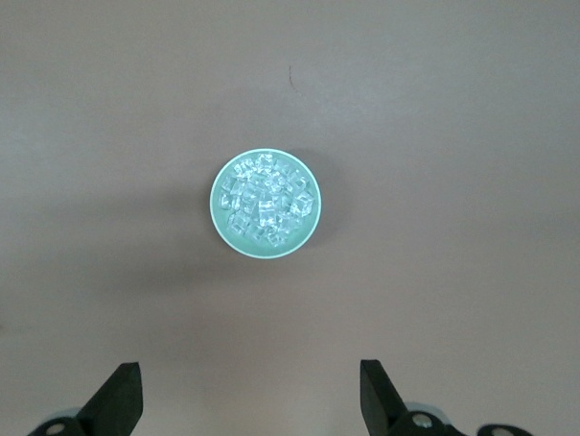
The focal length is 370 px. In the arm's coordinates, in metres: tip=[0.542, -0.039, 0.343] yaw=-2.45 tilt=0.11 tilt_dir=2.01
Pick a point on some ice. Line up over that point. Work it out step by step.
Ice: at (265, 205)
Going straight down, the gripper lands at: (271, 224)
Offset right in the image ≈ -0.008 m
Offset up in the image ≈ 0.025 m
Image right, in the arm's axes = (cos(yaw), sin(yaw)) = (cos(-2.45), sin(-2.45)) = (-0.770, -0.638)
Image up, in the arm's axes = (-sin(yaw), cos(yaw)) = (0.638, -0.770)
Move = offset right × image right + offset up × image up = -0.008 × (-0.770, -0.638) + 0.025 × (0.638, -0.770) = (0.022, -0.014) m
Target = tip + move = (0.542, -0.039) + (0.022, -0.014) = (0.564, -0.053) m
Distance to move = √(0.022² + (-0.014)²) = 0.026 m
Lined up to begin with (within 0.02 m)? 0.026 ≥ 0.02, so no
